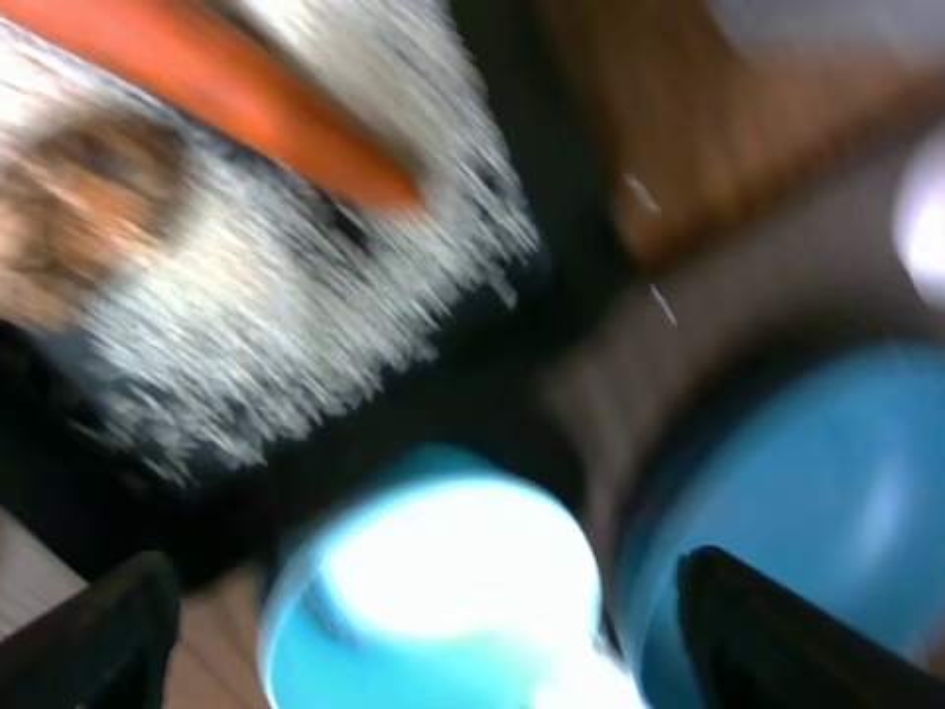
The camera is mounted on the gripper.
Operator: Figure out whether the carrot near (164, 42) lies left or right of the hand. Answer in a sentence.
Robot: The carrot near (164, 42) is positioned to the gripper's left.
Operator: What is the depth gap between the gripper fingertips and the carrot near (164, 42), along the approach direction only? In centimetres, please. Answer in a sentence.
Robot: Along the tool axis, the carrot near (164, 42) sits beyond the tool tip by 9.9 cm.
